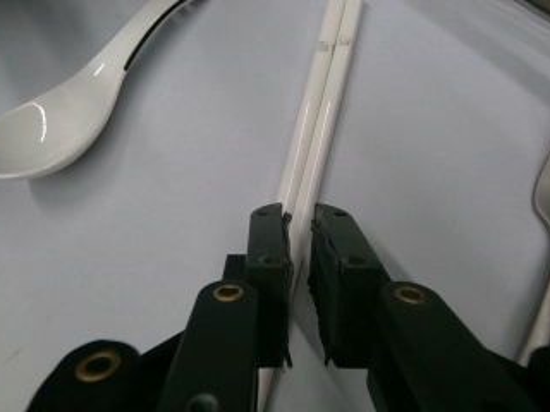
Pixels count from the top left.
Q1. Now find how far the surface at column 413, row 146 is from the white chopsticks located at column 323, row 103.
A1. 0.037m.

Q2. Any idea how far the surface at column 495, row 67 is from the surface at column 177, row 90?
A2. 0.127m.

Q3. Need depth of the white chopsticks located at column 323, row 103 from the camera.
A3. 0.146m.

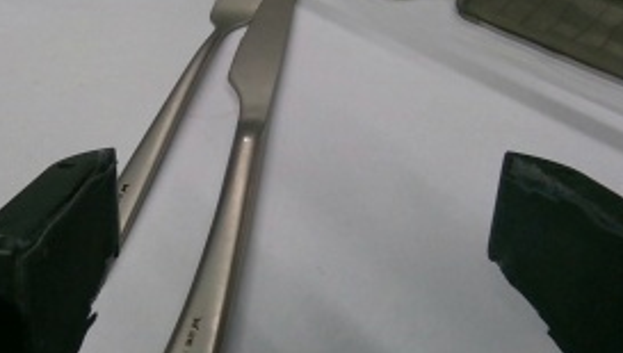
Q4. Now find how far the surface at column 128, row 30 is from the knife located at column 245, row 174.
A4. 0.109m.

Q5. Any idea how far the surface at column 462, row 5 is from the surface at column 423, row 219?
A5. 0.108m.

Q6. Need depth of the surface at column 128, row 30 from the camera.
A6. 0.227m.

